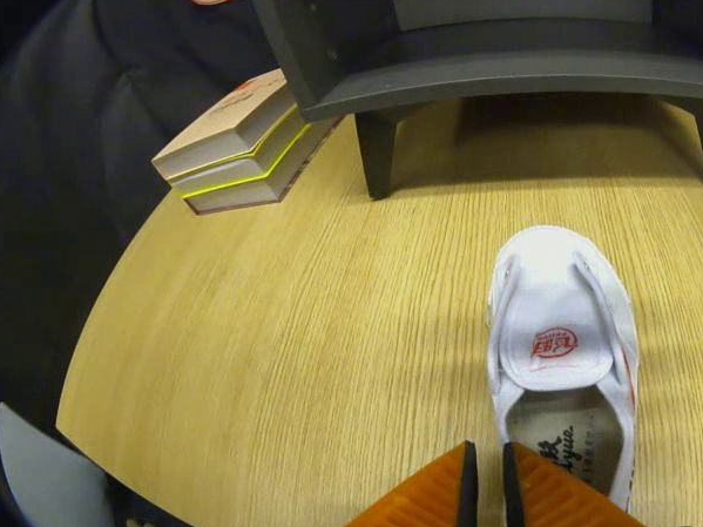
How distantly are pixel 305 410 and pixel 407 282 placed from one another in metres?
0.129

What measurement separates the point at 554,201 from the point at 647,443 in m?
0.228

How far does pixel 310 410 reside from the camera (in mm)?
243

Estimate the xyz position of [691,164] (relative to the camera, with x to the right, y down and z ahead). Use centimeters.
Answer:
(31.1, -12.3, 25.1)

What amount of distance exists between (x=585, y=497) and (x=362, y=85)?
0.325 m

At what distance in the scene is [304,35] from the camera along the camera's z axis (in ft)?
0.824

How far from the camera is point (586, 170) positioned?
29.5 cm

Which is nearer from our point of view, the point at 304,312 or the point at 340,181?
the point at 304,312

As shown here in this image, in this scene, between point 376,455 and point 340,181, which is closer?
point 376,455

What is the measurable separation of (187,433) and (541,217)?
1.169 ft

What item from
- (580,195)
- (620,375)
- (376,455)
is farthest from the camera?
(580,195)

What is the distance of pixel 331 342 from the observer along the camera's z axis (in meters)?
0.273

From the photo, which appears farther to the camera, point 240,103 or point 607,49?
point 240,103

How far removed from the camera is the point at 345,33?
1.003 ft

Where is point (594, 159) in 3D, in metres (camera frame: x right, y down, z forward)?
(0.221, -0.122, 0.301)

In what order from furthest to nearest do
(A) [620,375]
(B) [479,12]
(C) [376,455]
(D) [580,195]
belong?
(B) [479,12], (D) [580,195], (C) [376,455], (A) [620,375]

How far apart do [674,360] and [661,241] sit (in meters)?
0.113

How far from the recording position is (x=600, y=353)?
123 millimetres

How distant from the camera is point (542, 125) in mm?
370

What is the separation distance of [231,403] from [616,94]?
583 mm

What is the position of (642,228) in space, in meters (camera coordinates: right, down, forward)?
(0.216, -0.036, 0.230)

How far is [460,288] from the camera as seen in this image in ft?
0.852

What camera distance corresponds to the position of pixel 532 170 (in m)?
0.319
